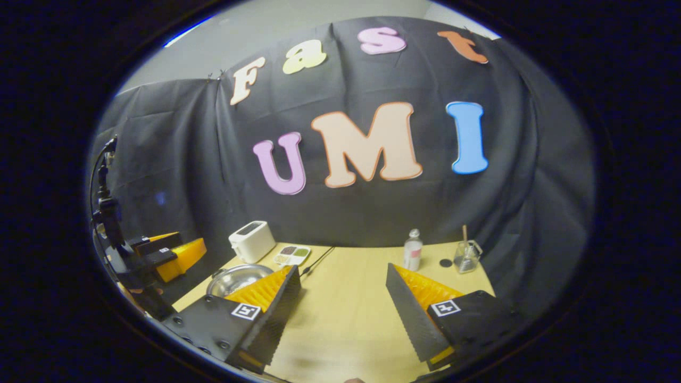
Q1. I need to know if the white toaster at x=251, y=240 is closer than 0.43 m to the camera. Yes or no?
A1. No

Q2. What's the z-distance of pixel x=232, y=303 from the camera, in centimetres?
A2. 6.5 cm

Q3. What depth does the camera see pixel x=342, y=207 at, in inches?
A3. 27.8 in

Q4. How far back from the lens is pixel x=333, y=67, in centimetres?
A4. 50.1 cm

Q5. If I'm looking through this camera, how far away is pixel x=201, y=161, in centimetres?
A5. 76.7 cm

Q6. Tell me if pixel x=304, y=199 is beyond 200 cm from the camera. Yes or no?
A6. No

